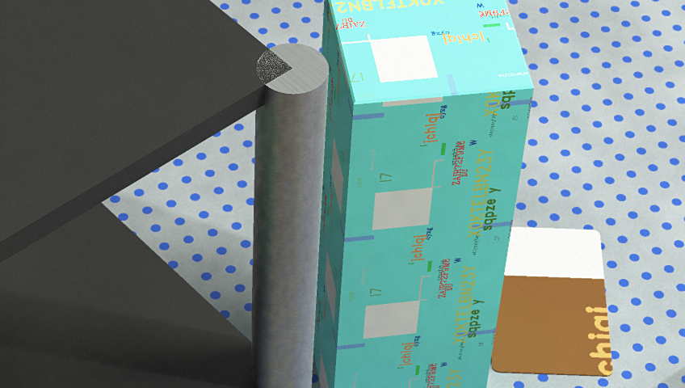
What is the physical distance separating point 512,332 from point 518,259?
0.143ft

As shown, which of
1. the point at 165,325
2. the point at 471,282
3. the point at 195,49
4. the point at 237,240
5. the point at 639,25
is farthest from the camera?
the point at 639,25

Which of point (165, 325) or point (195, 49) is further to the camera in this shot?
point (165, 325)

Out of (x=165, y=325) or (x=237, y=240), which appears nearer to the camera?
(x=165, y=325)

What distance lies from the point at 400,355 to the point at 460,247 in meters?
0.07

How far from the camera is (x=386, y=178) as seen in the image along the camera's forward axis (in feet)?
2.54

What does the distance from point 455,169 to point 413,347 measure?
0.351 feet

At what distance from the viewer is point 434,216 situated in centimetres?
79.6

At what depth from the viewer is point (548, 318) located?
3.095 feet

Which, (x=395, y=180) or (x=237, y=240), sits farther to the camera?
(x=237, y=240)

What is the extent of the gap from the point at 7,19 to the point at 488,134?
0.698ft

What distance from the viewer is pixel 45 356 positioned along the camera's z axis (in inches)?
28.47

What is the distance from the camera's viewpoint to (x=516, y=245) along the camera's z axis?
97.2 centimetres

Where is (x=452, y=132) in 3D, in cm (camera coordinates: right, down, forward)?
(4.1, -2.3, 76.2)

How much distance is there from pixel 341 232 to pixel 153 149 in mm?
222

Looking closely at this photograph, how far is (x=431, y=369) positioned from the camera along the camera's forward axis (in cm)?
86.9

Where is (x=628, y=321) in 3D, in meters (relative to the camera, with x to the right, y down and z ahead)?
(0.131, 0.058, 0.946)

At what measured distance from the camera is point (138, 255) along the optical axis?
0.76m

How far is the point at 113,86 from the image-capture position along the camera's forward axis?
60.6cm

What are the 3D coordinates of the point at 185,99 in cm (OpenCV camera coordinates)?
(-4.6, -2.8, 60.4)

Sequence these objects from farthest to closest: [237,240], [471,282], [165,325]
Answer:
[237,240] → [471,282] → [165,325]

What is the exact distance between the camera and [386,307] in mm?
833

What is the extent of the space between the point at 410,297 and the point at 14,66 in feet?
0.87
